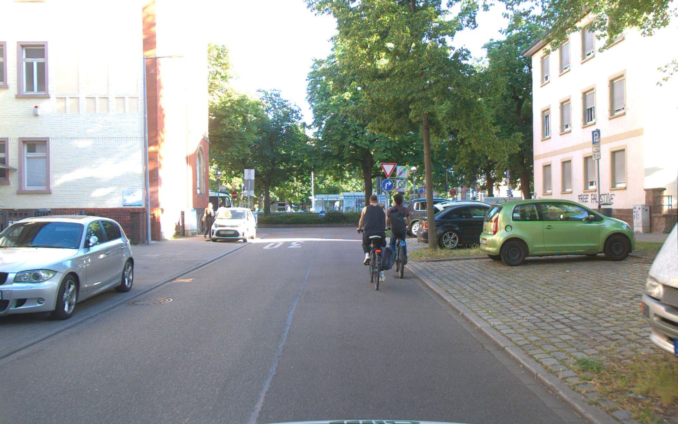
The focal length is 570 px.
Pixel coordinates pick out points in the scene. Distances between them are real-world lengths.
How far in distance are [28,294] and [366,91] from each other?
34.4ft

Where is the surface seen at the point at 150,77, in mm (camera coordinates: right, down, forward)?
(-8493, -5482, 24985)

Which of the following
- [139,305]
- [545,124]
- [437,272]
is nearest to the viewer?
[139,305]

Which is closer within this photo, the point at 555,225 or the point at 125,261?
the point at 125,261

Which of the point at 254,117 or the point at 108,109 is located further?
the point at 254,117

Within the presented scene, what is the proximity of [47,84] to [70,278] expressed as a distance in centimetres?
1974

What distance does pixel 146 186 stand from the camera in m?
25.0

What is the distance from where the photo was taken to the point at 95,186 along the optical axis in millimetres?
24995

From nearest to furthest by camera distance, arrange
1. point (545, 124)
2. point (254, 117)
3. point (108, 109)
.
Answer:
1. point (108, 109)
2. point (545, 124)
3. point (254, 117)

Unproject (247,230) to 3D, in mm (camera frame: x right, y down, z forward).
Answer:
(-4354, 940, 25550)

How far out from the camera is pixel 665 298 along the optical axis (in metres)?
4.52

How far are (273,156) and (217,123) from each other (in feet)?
26.9

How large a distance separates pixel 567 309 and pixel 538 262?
5773 millimetres

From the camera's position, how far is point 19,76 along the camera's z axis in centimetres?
2489

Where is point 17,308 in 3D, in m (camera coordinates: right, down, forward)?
(-4.39, 1.28, 7.67)

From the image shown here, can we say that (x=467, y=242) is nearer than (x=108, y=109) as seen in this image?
Yes

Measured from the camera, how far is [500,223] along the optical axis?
1332 centimetres

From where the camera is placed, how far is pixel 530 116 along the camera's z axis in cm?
4057

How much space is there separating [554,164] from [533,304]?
25.2m

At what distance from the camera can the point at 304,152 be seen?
44.6 metres

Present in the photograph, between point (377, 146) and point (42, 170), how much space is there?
23239mm

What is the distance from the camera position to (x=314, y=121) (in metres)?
48.1

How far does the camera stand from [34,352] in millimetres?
6610
